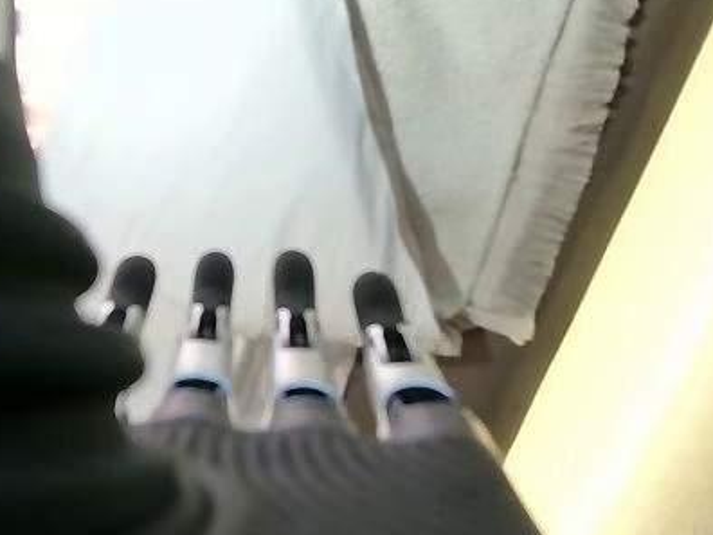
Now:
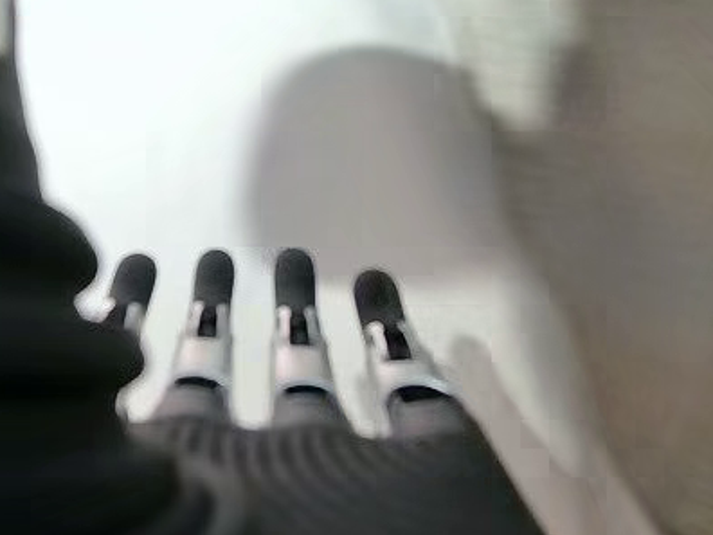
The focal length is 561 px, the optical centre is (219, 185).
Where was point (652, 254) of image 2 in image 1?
[467, 182]
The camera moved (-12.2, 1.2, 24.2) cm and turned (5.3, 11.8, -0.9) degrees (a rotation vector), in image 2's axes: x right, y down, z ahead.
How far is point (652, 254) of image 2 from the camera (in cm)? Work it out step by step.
Same point in image 1: (467, 182)
Lens distortion: too large to triangulate
Depth ≈ 31.9 cm
